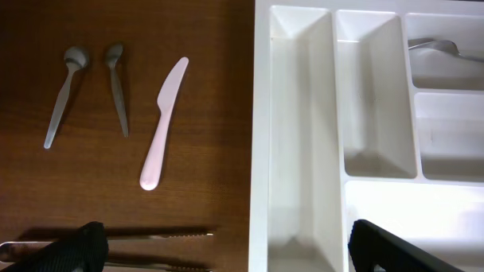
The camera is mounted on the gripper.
**How far does the arm still need to advance before the fingertips are even with the large shiny steel spoon located at (76,58)?
[a] 27 centimeters [b] 15 centimeters**
[a]

**Euclidean distance, fingertips → the pale pink plastic knife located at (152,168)?
[a] 22 centimeters [b] 35 centimeters**
[a]

**Please state the horizontal and vertical adjustment that aligns the gripper's axis with the large shiny steel spoon located at (76,58).
[a] left 19 centimeters; up 3 centimeters [b] right 19 centimeters; down 3 centimeters [c] right 19 centimeters; up 3 centimeters [d] left 19 centimeters; down 3 centimeters**
[a]

